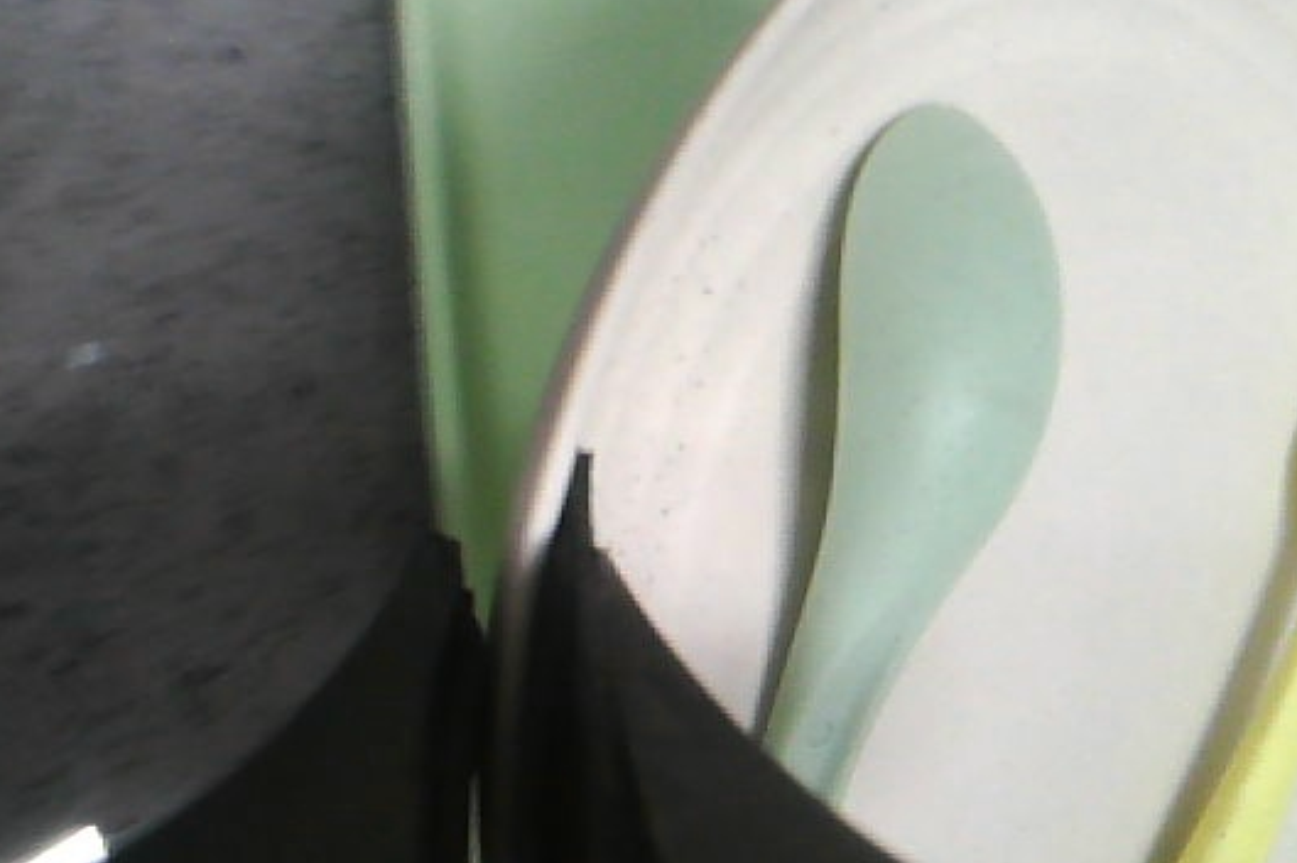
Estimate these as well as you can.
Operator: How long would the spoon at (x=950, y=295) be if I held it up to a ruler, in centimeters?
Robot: 8.5 cm.
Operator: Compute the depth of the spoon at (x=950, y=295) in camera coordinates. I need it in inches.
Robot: 7.2 in.
